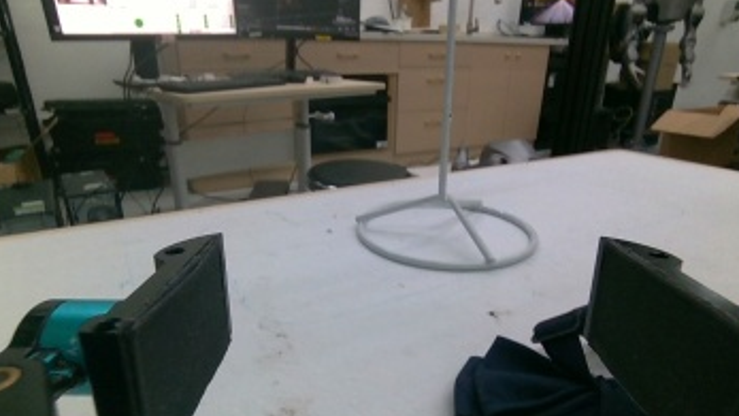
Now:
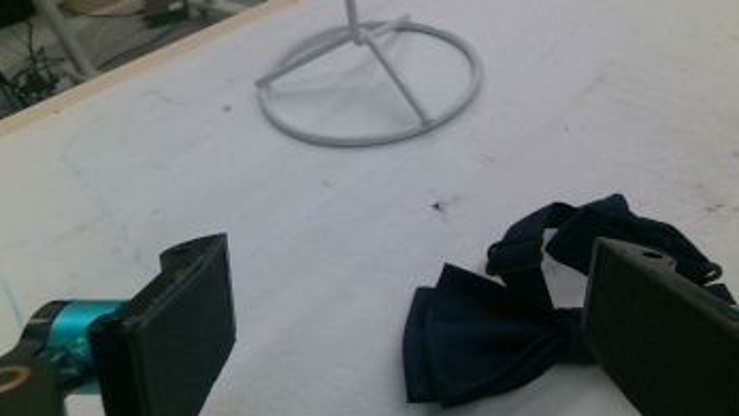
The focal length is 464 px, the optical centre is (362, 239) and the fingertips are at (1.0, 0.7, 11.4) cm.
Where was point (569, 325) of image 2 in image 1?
[601, 385]
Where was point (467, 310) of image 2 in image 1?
[513, 368]
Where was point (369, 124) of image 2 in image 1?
[442, 257]
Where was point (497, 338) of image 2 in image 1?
[538, 387]
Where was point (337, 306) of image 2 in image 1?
[400, 358]
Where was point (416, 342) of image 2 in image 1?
[466, 383]
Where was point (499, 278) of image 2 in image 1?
[542, 347]
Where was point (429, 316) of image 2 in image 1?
[478, 369]
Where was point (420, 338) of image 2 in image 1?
[470, 380]
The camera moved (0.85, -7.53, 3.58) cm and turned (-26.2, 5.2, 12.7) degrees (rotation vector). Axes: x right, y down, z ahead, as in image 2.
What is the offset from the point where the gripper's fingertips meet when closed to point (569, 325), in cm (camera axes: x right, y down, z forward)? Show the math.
Match in image 1: (601, 385)
Lens distortion: small
Without the rotation = (601, 385) rotated by (26.2, -5.2, -12.7) degrees = (549, 119)
Parallax in y = 119 − 325 = -206 px
Pixels from centre = 119 − 239 = -120 px
Depth = (focal length × move down − pixels from centre × move ahead) / parallax = (464 × (-7.53) − (-120) × 3.58) / (-206) = (-3493.92 − (-429.6)) / (-206) = -3064.32 / (-206) = 14.9 cm
Right of the camera = (x − centre x) × depth / focal length = (569 − 362) × 14.9 / 464 = 6.6 cm
Down from the camera = (y − centre y) × depth / focal length = (325 − 239) × 14.9 / 464 = 2.8 cm
Offset = (right, down, depth) − fingertips = (6.6, 2.8, 14.9) − (1.0, 0.7, 11.4) = (5.6, 2.1, 3.5) cm
Between the fingers? no
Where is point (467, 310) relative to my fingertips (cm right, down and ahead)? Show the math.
Match in image 1: (513, 368)
Lens distortion: small
Without the rotation = (513, 368) rotated by (26.2, -5.2, -12.7) degrees = (467, 122)
Parallax in y = 122 − 310 = -188 px
Pixels from centre = 122 − 239 = -117 px
Depth = (focal length × move down − pixels from centre × move ahead) / parallax = (464 × (-7.53) − (-117) × 3.58) / (-188) = (-3493.92 − (-418.86)) / (-188) = -3075.06 / (-188) = 16.4 cm
Right of the camera = (x − centre x) × depth / focal length = (467 − 362) × 16.4 / 464 = 3.7 cm
Down from the camera = (y − centre y) × depth / focal length = (310 − 239) × 16.4 / 464 = 2.5 cm
Offset = (right, down, depth) − fingertips = (3.7, 2.5, 16.4) − (1.0, 0.7, 11.4) = (2.7, 1.8, 5.0) cm
Between the fingers? no
